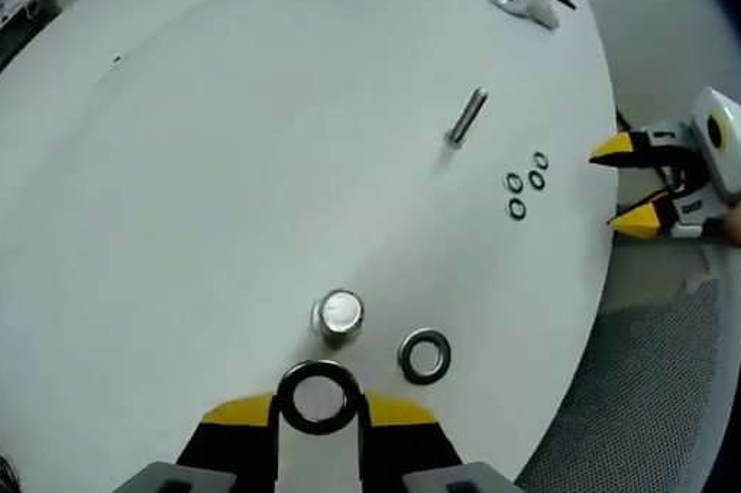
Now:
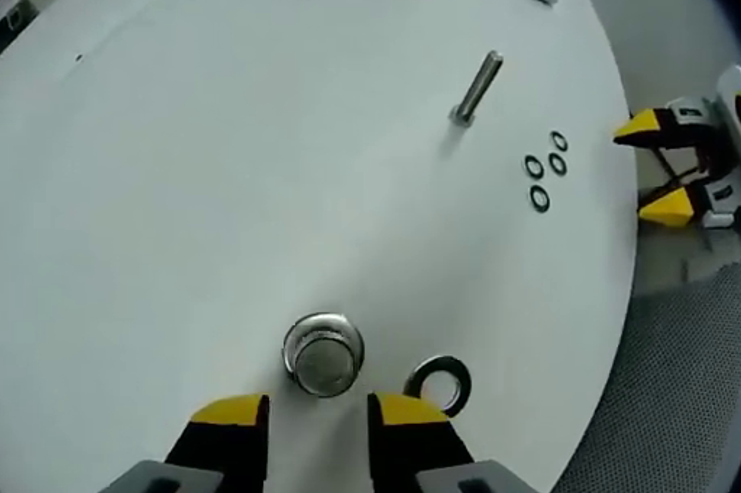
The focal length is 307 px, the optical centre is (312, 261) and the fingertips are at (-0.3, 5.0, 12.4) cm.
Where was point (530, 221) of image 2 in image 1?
[507, 229]
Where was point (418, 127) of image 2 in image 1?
[416, 148]
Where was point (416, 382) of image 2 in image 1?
[405, 351]
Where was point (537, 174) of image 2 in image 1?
[517, 188]
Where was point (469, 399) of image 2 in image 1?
[449, 369]
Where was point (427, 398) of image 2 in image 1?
[415, 367]
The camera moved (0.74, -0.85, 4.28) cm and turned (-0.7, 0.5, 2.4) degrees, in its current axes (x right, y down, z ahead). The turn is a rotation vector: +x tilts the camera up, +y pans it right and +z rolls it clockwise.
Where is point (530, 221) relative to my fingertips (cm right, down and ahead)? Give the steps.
In image 1: (507, 229)
Lens distortion: too large to triangulate
Estimated depth ≈ 15.8 cm
Right of the camera ≈ 13.9 cm
Down from the camera ≈ -2.5 cm
From the fingertips = (right, down, depth) − fingertips = (13.9, -2.5, 15.8) − (-0.3, 5.0, 12.4) = (14.2, -7.5, 3.4) cm
Between the fingers? no
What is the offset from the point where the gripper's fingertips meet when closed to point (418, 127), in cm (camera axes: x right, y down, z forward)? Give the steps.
In image 1: (416, 148)
Lens distortion: too large to triangulate
Estimated depth ≈ 17.4 cm
Right of the camera ≈ 6.8 cm
Down from the camera ≈ -8.5 cm
From the fingertips = (right, down, depth) − fingertips = (6.8, -8.5, 17.4) − (-0.3, 5.0, 12.4) = (7.1, -13.5, 5.0) cm
Between the fingers? no
